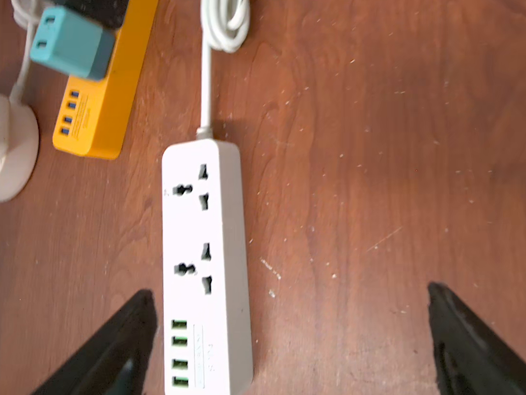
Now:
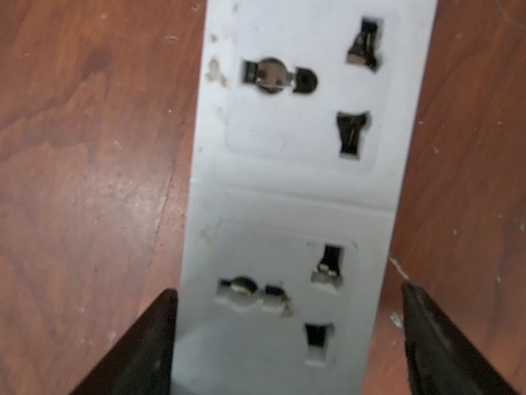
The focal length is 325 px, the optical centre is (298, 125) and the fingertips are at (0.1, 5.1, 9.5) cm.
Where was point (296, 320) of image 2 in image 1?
[199, 276]
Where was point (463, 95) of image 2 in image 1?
[271, 177]
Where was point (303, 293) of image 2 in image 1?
[200, 265]
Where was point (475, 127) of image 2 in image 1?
[279, 189]
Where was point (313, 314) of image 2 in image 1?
[204, 273]
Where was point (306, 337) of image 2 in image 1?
[203, 284]
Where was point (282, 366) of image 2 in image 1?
[198, 299]
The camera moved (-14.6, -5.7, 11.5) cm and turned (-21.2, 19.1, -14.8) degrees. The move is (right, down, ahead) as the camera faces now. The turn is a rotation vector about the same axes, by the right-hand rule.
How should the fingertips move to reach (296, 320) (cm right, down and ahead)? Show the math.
Same point in image 1: (199, 276)
Lens distortion: small
Without the rotation = (199, 276) rotated by (21.2, -19.1, 14.8) degrees = (52, 114)
Disparity in x = 52 - 296 = -244 px
Pixels from centre = 52 - 298 = -246 px
Depth = (focal length × move right - pixels from centre × move ahead) / disparity = (325 × (-14.6) - (-246) × 11.5) / (-244) = (-4745 - (-2829)) / (-244) = -1916 / (-244) = 7.9 cm
Right of the camera ≈ 0.0 cm
Down from the camera ≈ 4.4 cm
From the fingertips = (right, down, depth) - fingertips = (0.0, 4.4, 7.9) - (0.1, 5.1, 9.5) = (-0.1, -0.7, -1.6) cm
Would closing now pinch that exact spot? maybe
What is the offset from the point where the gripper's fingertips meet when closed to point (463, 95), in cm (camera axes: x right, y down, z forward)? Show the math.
Same point in image 1: (271, 177)
Lens distortion: small
Without the rotation = (271, 177) rotated by (21.2, -19.1, 14.8) degrees = (155, 29)
Disparity in x = 155 - 463 = -308 px
Pixels from centre = 155 - 298 = -143 px
Depth = (focal length × move right - pixels from centre × move ahead) / disparity = (325 × (-14.6) - (-143) × 11.5) / (-308) = (-4745 - (-1644.5)) / (-308) = -3100.5 / (-308) = 10.1 cm
Right of the camera = (x - centre x) × depth / focal length = (463 - 298) × 10.1 / 325 = 5.1 cm
Down from the camera = (y - centre y) × depth / focal length = (95 - 125) × 10.1 / 325 = -0.9 cm
From the fingertips = (right, down, depth) - fingertips = (5.1, -0.9, 10.1) - (0.1, 5.1, 9.5) = (5.0, -6.0, 0.6) cm
Would closing now pinch that exact spot? no
